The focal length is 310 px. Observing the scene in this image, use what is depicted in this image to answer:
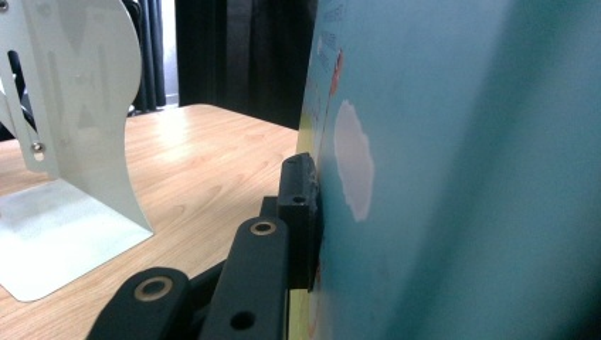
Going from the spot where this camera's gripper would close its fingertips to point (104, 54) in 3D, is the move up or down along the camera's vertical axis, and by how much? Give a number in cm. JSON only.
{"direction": "up", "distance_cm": 8.3}

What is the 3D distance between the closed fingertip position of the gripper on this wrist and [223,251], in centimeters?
14.9

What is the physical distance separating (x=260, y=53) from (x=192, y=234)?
130.5 centimetres

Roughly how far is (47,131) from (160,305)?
0.295 meters

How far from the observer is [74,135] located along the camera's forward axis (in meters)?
0.254

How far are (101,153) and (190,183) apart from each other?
0.299 ft

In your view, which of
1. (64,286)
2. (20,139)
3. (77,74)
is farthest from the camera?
(20,139)

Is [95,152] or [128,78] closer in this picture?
[128,78]

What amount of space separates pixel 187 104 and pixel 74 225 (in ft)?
3.984

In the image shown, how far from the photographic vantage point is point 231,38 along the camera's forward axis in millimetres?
1397

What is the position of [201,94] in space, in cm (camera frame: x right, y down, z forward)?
(-43.3, -33.6, 136.3)

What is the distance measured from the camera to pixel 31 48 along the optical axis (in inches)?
9.56

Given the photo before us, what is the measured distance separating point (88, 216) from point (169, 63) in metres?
2.374

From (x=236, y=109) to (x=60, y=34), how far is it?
50.88 inches

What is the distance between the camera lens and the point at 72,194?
27.2cm

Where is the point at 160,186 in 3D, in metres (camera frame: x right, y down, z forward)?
(-0.137, 0.016, 0.304)

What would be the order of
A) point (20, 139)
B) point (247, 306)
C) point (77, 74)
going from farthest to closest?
point (20, 139), point (77, 74), point (247, 306)

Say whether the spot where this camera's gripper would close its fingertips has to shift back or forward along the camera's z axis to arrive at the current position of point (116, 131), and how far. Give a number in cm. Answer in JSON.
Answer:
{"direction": "forward", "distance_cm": 10.9}

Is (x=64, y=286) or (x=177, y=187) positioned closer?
(x=64, y=286)

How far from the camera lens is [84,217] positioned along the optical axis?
0.247 m

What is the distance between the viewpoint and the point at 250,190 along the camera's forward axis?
0.319 m

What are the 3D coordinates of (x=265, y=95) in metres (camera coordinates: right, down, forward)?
(-0.158, -0.350, 1.450)

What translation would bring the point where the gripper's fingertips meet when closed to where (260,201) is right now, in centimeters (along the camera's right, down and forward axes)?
(-4.9, 2.5, 19.0)

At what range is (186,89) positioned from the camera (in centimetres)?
132.5

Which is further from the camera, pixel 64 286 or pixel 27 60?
pixel 27 60

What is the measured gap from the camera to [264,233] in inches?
3.12

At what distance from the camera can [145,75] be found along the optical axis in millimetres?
2143
